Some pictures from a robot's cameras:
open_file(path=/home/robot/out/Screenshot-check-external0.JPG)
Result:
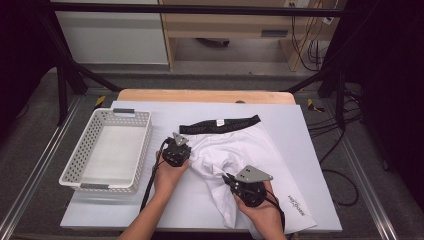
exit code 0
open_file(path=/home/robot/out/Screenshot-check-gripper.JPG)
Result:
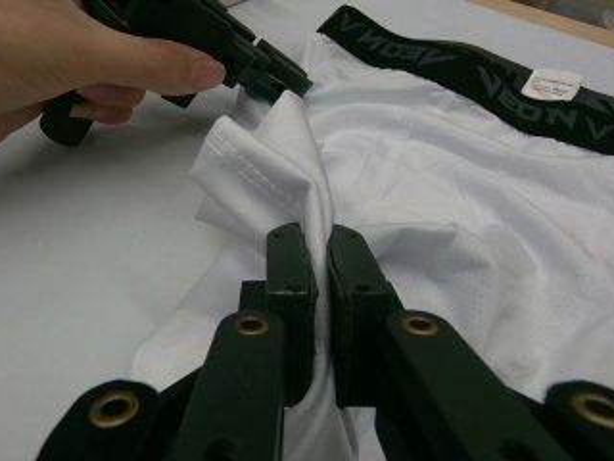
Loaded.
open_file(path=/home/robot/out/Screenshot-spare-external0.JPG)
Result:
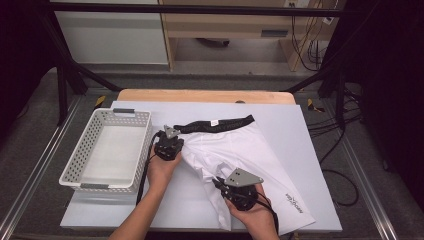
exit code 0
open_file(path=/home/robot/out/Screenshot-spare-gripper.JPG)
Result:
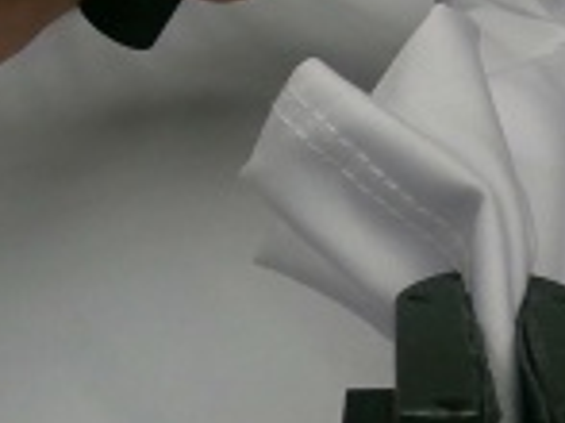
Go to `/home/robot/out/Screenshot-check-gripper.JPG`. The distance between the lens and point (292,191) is 13.0 cm.
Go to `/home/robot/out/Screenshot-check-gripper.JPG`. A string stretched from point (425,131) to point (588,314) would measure 12.4 cm.
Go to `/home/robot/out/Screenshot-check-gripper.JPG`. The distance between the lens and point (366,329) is 7.9 cm.
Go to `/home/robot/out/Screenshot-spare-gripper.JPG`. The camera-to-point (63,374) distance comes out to 20.5 cm.
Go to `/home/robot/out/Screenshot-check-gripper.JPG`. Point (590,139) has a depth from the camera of 25.3 cm.
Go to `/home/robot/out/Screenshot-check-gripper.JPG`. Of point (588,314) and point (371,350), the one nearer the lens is point (371,350).
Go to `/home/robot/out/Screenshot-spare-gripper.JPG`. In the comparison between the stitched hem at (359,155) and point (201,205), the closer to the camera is the stitched hem at (359,155).
